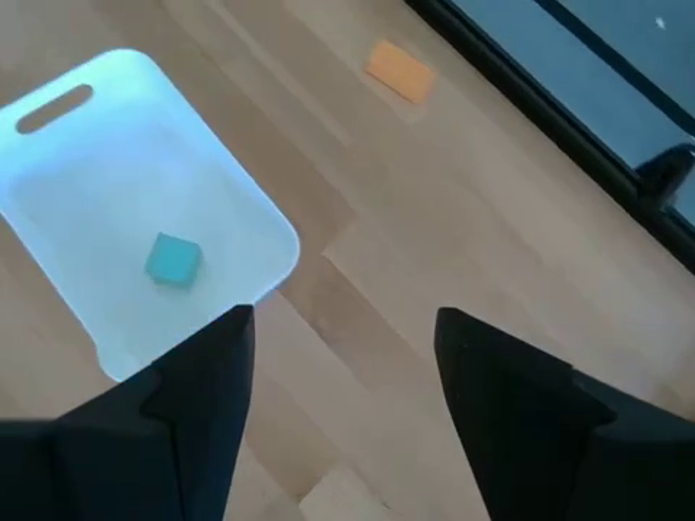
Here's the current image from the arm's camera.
Question: What's the depth of the teal block at [174, 259] in this frame? Answer in a sentence.
Answer: The teal block at [174, 259] sits about 33.2 cm away.

Question: What's the depth of the orange block at [393, 67] in this frame? Answer in a sentence.
Answer: The orange block at [393, 67] sits about 43.4 cm away.

Question: Looking at the teal block at [174, 259], how wide is it? Tell me briefly.
Answer: Roughly 3.5 cm.

Question: What's the overall length of the orange block at [393, 67]? Answer in a sentence.
Answer: That's around 6.4 cm.

